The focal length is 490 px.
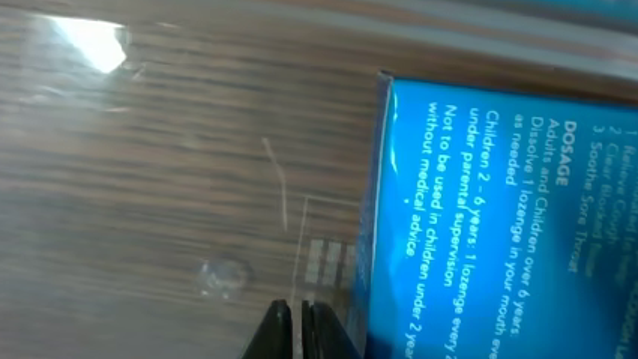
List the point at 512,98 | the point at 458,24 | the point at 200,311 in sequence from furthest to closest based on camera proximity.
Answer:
the point at 200,311 → the point at 458,24 → the point at 512,98

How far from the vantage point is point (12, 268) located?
0.396ft

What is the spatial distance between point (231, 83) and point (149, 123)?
0.070 ft

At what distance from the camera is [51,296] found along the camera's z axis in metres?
0.12

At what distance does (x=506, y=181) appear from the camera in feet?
0.25

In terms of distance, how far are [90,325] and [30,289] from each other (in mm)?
17

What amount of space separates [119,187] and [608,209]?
0.325 ft

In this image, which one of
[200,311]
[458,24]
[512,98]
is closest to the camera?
[512,98]

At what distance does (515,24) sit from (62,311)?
0.13m

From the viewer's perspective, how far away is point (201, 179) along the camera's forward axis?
0.11m

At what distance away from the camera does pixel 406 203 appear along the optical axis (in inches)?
3.01

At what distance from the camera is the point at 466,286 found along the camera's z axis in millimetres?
78

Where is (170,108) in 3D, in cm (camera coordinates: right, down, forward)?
(-3.3, -1.6, 10.8)

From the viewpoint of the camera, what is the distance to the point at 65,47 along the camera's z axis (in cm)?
10.5

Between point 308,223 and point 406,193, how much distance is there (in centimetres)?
4.2

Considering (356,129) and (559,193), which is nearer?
(559,193)

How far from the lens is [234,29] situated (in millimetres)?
103

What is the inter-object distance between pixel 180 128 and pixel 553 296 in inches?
3.17

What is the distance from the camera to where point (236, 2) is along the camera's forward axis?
0.10 metres

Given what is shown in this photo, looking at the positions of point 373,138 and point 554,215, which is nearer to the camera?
point 554,215

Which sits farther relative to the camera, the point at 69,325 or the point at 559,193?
the point at 69,325

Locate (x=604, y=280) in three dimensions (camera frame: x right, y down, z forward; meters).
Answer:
(0.044, 0.016, 0.078)

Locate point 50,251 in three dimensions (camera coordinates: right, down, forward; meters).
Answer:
(-0.066, 0.018, 0.119)
